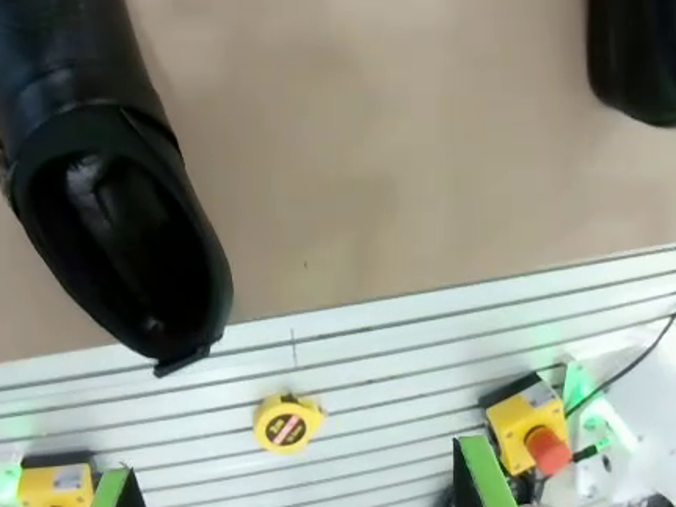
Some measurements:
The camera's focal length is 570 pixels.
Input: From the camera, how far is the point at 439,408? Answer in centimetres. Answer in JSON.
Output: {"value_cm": 58.7}
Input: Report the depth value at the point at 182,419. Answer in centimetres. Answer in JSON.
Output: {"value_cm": 52.0}
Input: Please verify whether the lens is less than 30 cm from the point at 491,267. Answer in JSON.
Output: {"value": false}
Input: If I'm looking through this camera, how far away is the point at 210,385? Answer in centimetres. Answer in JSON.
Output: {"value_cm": 51.4}
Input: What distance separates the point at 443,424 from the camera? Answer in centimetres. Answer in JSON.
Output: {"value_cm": 59.7}
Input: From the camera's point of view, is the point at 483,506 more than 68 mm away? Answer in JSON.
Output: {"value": true}
